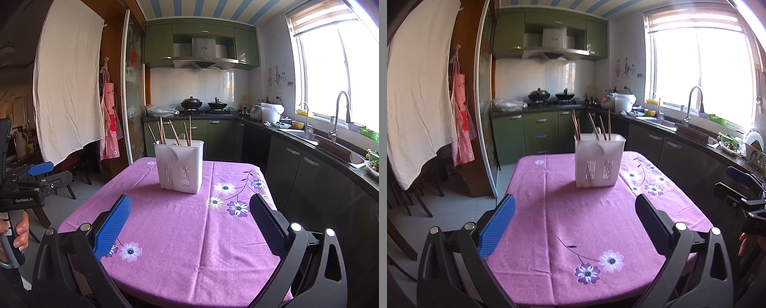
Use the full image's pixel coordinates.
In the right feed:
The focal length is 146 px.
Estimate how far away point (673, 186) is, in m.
0.447
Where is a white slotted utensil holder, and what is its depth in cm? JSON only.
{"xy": [598, 159], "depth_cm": 41.5}
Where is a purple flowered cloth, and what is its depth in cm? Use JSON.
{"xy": [588, 220], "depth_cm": 33.3}
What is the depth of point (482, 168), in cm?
119.0
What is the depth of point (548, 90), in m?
2.201
